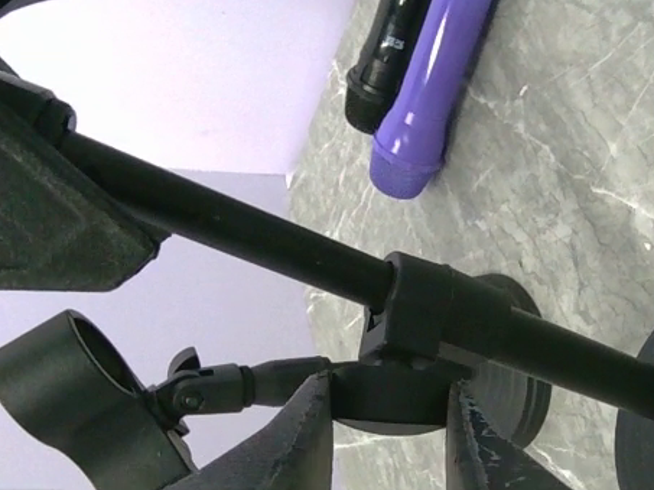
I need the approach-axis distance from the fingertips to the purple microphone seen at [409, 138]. 26.9 cm
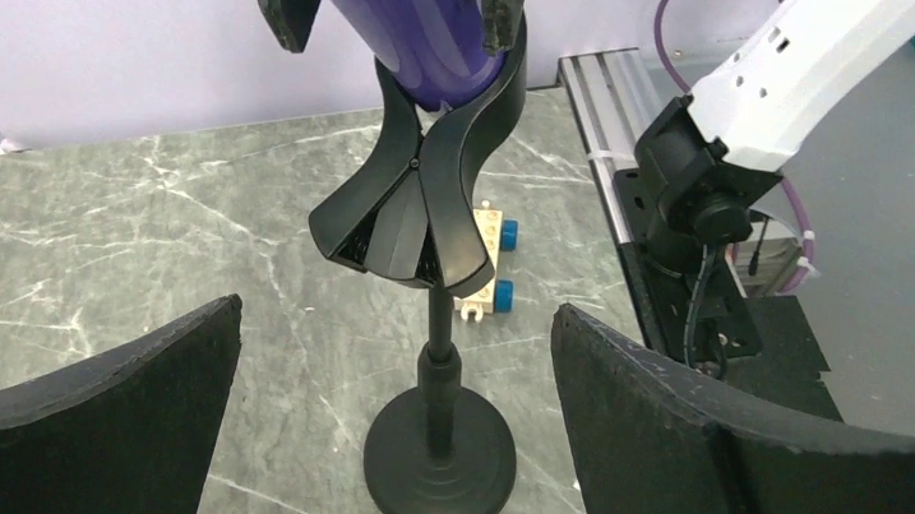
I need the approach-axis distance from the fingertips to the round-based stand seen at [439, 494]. 2.8 cm
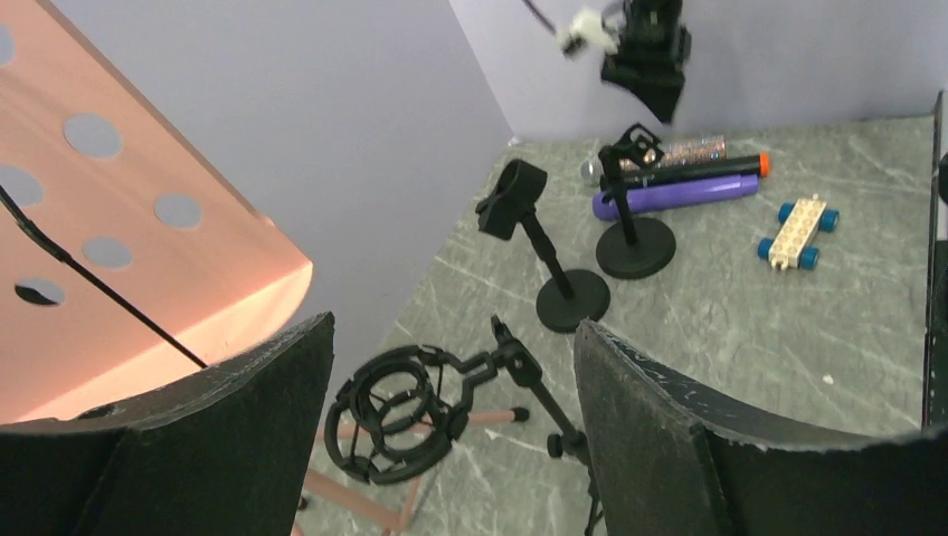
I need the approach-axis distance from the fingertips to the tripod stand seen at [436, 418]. 3.8 cm
